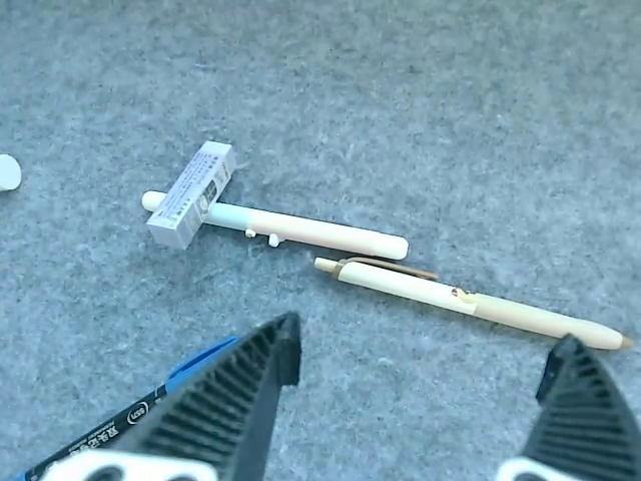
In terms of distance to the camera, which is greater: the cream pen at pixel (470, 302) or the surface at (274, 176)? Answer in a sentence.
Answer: As for the cream pen at pixel (470, 302) and the surface at (274, 176), the farther away is the surface at (274, 176).
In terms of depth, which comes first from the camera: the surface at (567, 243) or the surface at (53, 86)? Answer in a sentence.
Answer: Between the surface at (567, 243) and the surface at (53, 86), the one closer to the camera is the surface at (567, 243).
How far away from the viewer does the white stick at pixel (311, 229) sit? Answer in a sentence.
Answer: The white stick at pixel (311, 229) is at a depth of 21.8 cm.
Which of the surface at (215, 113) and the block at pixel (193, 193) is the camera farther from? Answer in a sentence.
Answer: Between the surface at (215, 113) and the block at pixel (193, 193), the more distant from the lens is the surface at (215, 113).
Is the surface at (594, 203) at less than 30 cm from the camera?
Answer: yes
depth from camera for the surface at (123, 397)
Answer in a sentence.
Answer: In camera coordinates, the surface at (123, 397) has a depth of 21.4 cm.
